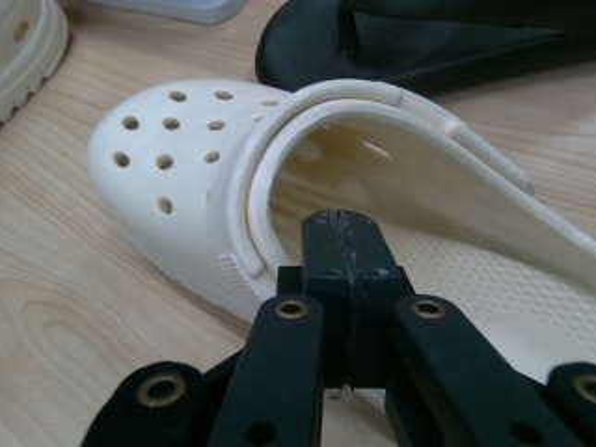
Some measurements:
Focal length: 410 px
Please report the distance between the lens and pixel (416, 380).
6.4 centimetres
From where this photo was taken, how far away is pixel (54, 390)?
20.3 centimetres
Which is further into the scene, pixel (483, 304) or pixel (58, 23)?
pixel (58, 23)
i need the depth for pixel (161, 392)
5.8 centimetres
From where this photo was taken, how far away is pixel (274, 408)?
5.2 centimetres
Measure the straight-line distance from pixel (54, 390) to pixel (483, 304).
21.0 centimetres
